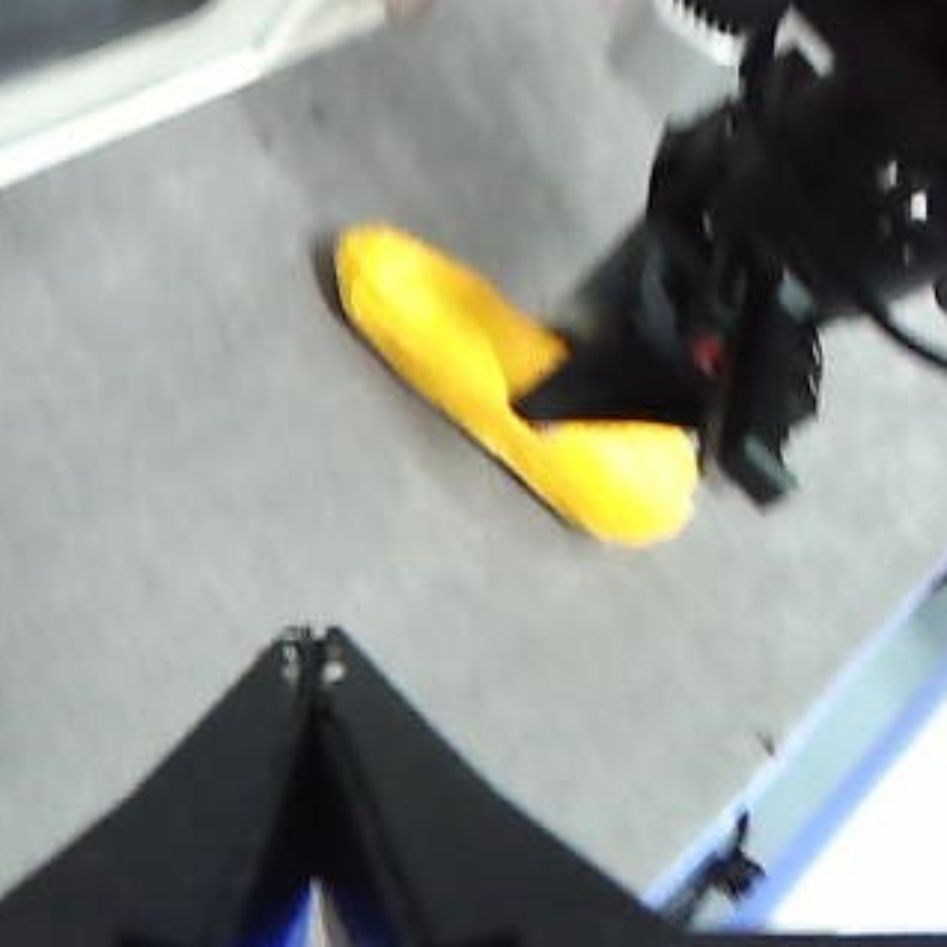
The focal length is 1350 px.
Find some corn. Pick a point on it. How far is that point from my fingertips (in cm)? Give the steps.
Where the fingertips would meet: at (322, 726), depth ≈ 12.3 cm
Corn: at (498, 385), depth ≈ 40.0 cm
Ahead = object depth - fingertip depth = 40.0 - 12.3 = 27.7 cm
Right of the fingertips ≈ 5.5 cm
Down from the fingertips ≈ -3.4 cm
Straight-line distance = √(ahead² + right² + down²) = √(27.7² + 5.5² + (-3.4)²) = 28.4 cm
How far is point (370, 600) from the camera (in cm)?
39.0
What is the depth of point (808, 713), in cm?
44.3
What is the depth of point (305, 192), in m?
0.435
